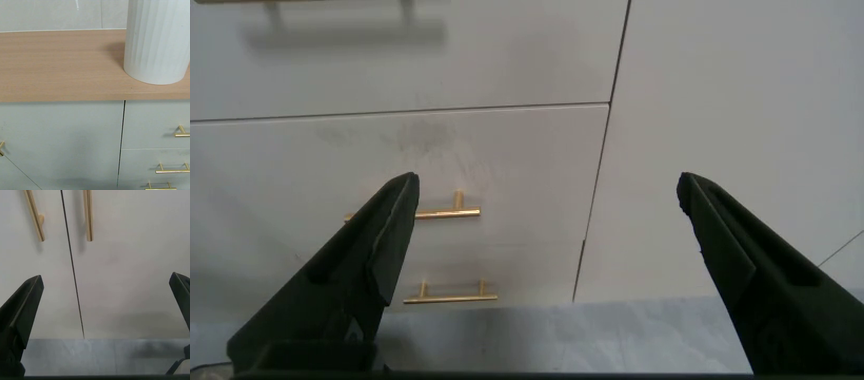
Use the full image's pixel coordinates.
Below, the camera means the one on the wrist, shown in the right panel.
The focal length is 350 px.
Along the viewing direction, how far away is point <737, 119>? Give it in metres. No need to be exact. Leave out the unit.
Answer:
0.38
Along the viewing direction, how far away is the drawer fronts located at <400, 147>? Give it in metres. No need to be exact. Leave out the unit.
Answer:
0.37
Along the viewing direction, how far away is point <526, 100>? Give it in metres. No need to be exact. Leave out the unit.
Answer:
0.33
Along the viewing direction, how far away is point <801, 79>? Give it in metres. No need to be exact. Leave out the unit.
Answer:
0.34
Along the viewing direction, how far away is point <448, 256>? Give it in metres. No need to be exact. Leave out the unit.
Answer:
0.56
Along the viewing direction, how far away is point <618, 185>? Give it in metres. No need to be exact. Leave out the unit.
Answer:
0.45
